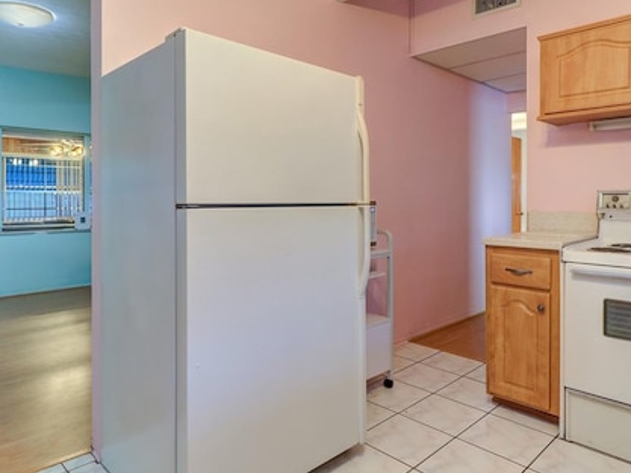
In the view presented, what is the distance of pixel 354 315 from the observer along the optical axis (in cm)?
193

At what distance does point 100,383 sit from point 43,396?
0.99m

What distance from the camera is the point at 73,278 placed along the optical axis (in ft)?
19.6

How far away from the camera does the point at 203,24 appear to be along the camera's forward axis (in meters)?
2.26

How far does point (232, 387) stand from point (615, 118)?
95.8 inches

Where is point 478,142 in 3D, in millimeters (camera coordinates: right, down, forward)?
(1618, -931, 4163)

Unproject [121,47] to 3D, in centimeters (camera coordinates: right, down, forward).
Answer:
(-87, -86, 197)

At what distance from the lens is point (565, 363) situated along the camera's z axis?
206 centimetres

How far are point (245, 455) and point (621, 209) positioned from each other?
2202mm

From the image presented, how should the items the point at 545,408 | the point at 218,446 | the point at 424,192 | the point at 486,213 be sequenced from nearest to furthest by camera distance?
the point at 218,446, the point at 545,408, the point at 424,192, the point at 486,213

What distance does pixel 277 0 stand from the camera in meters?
2.58

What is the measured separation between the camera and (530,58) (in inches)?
105

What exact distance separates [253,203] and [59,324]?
11.9 feet

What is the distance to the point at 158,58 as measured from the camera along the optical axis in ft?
4.83

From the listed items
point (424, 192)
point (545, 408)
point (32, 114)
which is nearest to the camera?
point (545, 408)

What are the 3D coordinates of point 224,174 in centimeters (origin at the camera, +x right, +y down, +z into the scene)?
(-30, -21, 145)

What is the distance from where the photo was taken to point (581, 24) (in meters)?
2.42

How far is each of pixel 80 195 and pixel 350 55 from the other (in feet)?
15.6

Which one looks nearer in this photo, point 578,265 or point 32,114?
point 578,265

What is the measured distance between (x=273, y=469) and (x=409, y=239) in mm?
2183

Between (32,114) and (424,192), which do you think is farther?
(32,114)

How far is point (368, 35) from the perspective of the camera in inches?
122

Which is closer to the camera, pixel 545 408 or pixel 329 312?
pixel 329 312
